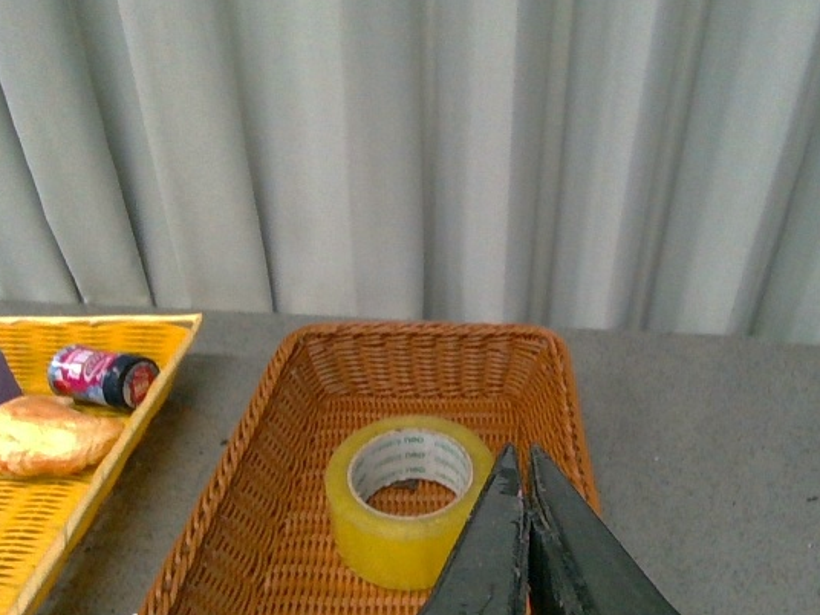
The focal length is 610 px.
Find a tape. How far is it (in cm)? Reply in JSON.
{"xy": [398, 551], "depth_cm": 35.2}
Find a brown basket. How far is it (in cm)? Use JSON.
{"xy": [256, 597], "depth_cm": 36.9}
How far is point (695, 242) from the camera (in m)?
0.656
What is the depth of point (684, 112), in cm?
59.7
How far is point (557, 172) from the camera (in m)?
0.629
